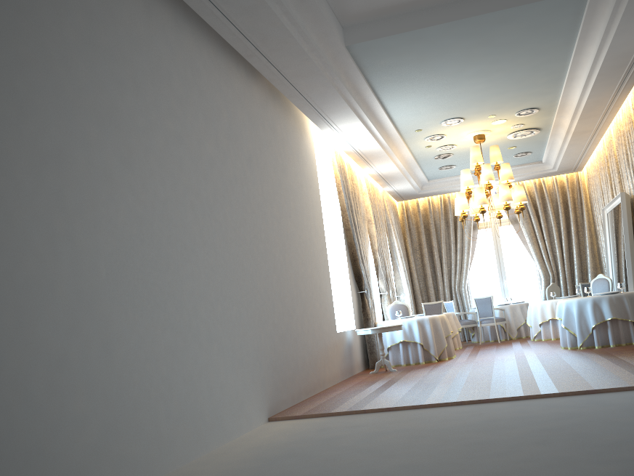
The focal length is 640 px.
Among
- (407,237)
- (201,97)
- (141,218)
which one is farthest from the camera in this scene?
(407,237)

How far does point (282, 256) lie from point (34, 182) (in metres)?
4.58

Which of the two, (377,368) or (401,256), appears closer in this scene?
(377,368)

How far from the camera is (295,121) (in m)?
9.96

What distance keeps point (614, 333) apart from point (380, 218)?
606cm

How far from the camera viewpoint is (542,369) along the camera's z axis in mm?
8384

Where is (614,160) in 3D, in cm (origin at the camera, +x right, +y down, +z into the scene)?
(603, -156, 1296)

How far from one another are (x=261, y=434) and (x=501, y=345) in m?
8.90

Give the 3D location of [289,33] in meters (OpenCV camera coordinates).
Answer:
(-0.30, -2.20, 6.94)

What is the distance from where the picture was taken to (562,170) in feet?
54.0

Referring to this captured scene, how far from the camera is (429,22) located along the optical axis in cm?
777

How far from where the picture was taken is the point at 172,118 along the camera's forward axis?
5913 mm

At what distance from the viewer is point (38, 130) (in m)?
4.10

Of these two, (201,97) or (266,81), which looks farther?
(266,81)

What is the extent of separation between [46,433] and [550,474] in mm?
2880

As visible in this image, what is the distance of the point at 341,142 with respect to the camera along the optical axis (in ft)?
37.5

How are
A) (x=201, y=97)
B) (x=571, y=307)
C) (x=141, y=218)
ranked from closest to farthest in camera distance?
(x=141, y=218)
(x=201, y=97)
(x=571, y=307)

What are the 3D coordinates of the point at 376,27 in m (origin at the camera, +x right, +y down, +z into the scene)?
(0.74, -2.60, 7.95)

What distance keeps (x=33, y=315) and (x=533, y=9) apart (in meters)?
6.52

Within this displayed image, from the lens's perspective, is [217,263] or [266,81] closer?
[217,263]

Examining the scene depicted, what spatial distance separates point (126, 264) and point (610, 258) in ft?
38.0

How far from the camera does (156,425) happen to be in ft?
16.0

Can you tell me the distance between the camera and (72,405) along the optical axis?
400 centimetres
